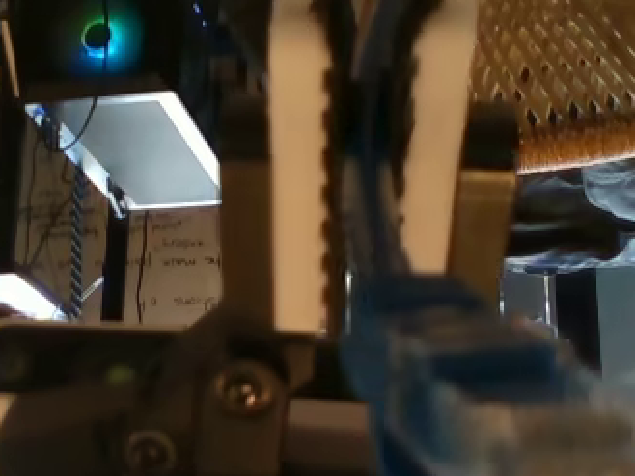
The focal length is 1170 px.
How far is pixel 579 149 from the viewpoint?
1.311 meters

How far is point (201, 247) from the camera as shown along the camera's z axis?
2296 millimetres

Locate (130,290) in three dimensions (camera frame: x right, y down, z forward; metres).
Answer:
(-0.366, 0.101, 2.275)

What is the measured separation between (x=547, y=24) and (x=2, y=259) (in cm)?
80.3

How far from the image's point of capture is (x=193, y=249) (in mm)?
2296

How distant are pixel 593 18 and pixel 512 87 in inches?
4.80

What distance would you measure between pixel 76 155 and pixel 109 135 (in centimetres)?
8.8

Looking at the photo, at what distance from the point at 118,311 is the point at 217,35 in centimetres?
57.4

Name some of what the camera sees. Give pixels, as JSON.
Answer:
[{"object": "cable", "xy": [383, 174]}, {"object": "plug", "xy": [539, 446]}]

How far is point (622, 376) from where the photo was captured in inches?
117.90

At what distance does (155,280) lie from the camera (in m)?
2.282

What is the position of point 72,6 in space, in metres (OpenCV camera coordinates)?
(-0.343, -0.323, 1.656)

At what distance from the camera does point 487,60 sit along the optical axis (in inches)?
53.55

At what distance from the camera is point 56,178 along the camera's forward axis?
2195 mm

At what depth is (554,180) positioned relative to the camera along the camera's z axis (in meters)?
1.865
